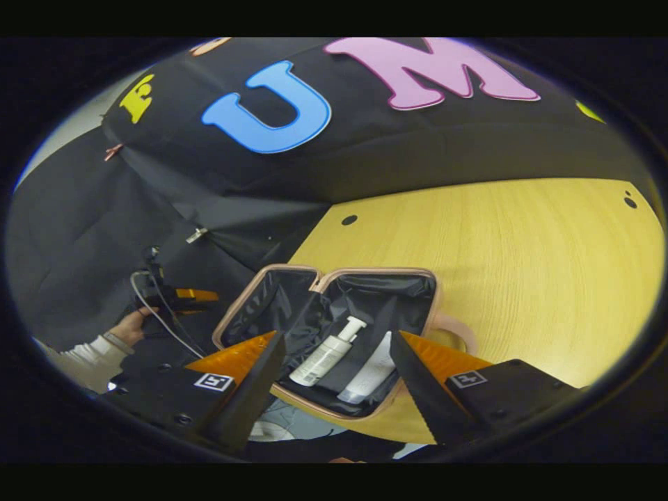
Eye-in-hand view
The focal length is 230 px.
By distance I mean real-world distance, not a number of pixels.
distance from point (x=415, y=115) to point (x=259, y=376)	0.508 m
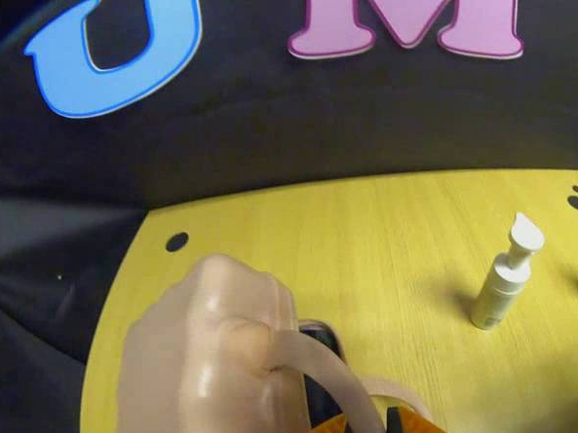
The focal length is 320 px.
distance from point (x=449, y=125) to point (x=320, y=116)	0.221 m
